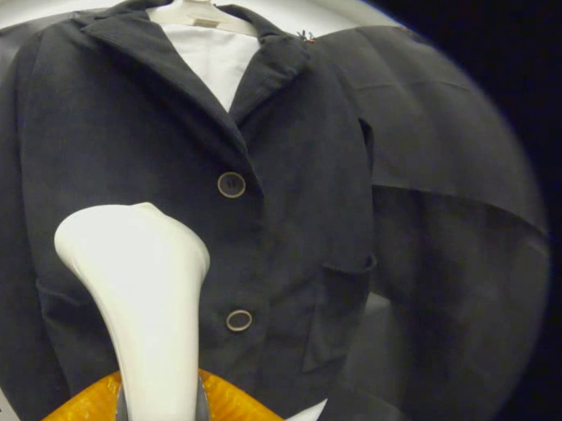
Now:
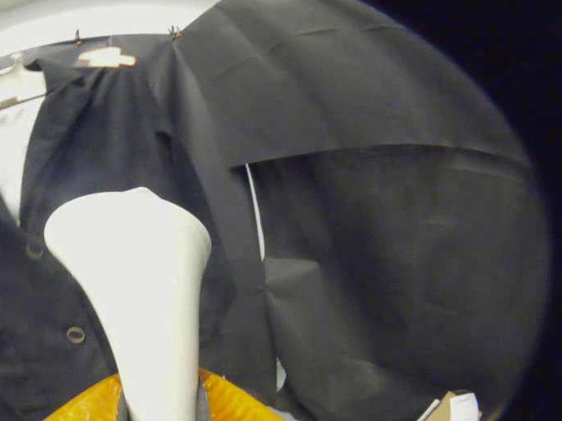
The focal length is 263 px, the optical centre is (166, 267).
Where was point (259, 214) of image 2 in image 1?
hidden
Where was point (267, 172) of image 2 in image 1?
[378, 198]
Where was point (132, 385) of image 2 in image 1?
moved
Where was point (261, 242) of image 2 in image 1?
hidden
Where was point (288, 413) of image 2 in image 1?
out of view
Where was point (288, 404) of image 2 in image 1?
out of view
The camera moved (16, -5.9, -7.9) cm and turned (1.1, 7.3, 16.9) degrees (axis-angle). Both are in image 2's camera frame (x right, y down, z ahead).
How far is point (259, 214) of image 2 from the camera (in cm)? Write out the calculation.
Match in image 1: hidden, so can't triangulate
Depth by eye ≈ 87.4 cm
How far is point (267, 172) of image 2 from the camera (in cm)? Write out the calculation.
Match in image 1: (378, 198)
Lens distortion: too large to triangulate
Depth by eye ≈ 73.5 cm
